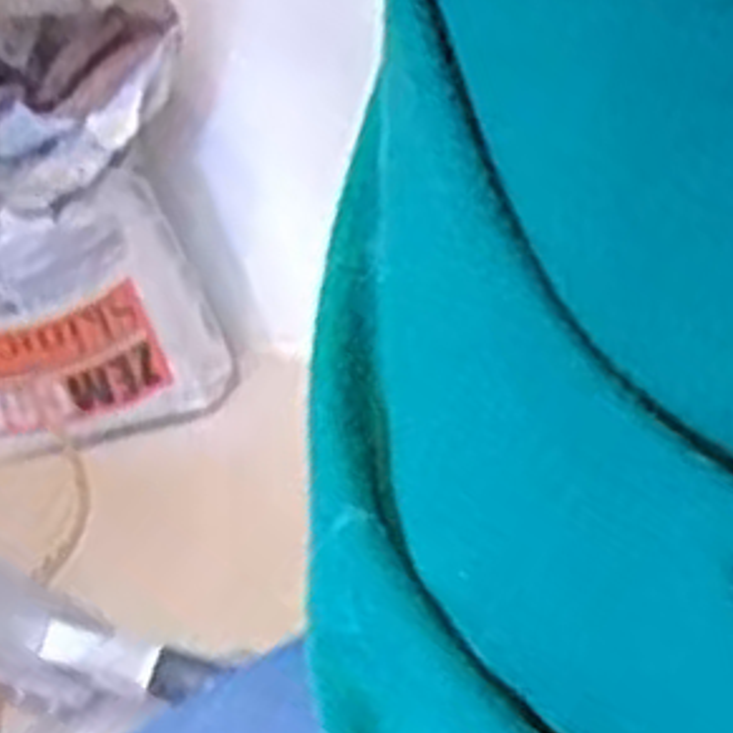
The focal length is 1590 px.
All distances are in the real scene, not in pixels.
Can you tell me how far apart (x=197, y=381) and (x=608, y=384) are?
1073mm

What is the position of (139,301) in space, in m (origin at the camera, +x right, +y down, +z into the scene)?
(-0.171, -0.049, 1.221)

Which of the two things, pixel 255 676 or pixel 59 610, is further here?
pixel 59 610

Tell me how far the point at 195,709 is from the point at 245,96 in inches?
38.46

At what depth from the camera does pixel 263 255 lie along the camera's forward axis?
1.361 meters

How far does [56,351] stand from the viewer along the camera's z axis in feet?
3.927

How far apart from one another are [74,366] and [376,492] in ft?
3.199

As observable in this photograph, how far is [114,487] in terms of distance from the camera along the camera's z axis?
1.199 m

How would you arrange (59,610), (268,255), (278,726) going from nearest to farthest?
(278,726) → (59,610) → (268,255)

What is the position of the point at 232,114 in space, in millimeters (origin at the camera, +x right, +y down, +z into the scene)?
(-109, -205, 1336)

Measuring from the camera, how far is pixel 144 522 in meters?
1.209

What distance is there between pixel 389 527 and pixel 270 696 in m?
0.177

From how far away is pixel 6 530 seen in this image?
3.893 ft

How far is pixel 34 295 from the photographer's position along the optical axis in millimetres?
1147

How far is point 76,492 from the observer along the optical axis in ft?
3.992

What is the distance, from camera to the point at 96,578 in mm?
1160

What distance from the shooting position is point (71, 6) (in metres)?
1.184

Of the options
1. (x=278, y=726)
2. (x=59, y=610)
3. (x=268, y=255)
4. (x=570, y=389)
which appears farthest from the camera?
(x=268, y=255)

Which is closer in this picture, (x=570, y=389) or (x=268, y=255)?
(x=570, y=389)

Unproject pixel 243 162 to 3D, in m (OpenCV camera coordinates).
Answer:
(-0.101, -0.167, 1.341)

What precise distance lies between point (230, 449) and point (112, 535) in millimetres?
145

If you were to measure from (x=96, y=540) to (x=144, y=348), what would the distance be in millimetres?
157

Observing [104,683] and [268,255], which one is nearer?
[104,683]
